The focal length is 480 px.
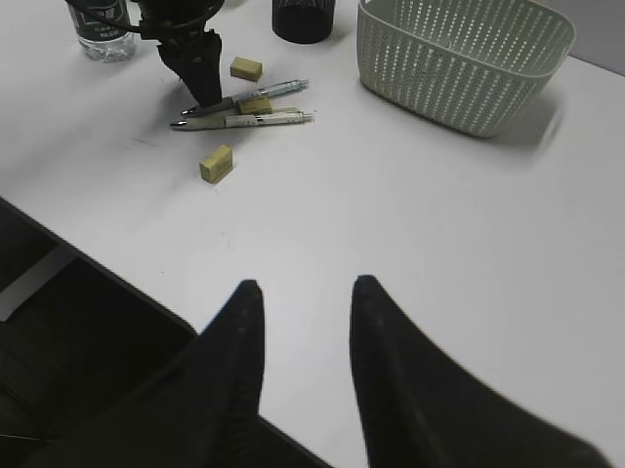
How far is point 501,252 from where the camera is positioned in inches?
16.43

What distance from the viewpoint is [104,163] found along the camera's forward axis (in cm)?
45.1

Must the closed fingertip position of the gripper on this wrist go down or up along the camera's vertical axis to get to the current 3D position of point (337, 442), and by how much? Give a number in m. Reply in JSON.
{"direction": "down", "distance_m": 0.123}

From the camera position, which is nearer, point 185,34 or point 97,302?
point 185,34

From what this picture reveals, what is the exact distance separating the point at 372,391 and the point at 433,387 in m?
0.03

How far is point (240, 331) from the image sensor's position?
9.1 centimetres

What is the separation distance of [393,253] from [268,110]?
0.663 feet

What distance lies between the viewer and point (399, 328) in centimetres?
9.3

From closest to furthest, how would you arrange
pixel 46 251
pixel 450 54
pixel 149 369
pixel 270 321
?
1. pixel 270 321
2. pixel 450 54
3. pixel 149 369
4. pixel 46 251

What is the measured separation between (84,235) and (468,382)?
1.278ft

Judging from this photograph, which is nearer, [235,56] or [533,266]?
[533,266]

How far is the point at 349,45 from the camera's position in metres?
0.60

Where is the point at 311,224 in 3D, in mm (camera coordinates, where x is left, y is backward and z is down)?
(4, -421, 8)

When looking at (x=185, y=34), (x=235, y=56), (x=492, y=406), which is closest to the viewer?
(x=492, y=406)

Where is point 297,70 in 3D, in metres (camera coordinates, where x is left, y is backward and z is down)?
(0.021, -0.560, -0.170)

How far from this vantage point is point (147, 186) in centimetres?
43.7

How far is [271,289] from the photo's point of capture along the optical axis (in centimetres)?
38.0

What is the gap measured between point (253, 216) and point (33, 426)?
83.2 cm

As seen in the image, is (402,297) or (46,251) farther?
(46,251)

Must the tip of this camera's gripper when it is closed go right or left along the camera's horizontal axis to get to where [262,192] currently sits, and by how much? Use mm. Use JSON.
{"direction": "left", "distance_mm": 48}

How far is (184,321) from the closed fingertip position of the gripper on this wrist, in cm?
26.3

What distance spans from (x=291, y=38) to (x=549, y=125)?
31.6 centimetres

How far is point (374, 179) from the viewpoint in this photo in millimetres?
461

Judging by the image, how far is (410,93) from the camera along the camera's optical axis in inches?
19.86

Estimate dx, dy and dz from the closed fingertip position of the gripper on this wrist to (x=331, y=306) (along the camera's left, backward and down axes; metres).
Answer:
(-0.014, -0.253, 0.046)

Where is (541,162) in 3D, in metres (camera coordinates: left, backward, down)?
(-0.231, -0.492, -0.055)

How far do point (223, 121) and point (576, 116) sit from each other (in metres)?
0.39
